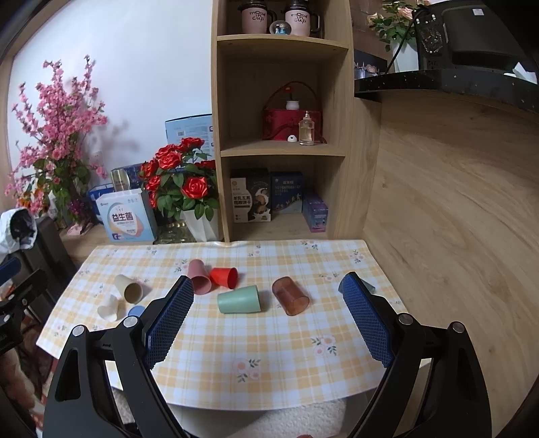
Q: Seen from the camera, does the supplement box at 287,184 have to move closer or farther to get over to the brown translucent cup?
A: Closer
Q: Judging by the image, which way, down or up, should the brown translucent cup go to reach the supplement box at 287,184?
A: Up
Q: Is the brown translucent cup less than 0.03 metres wide? (yes/no)
A: No
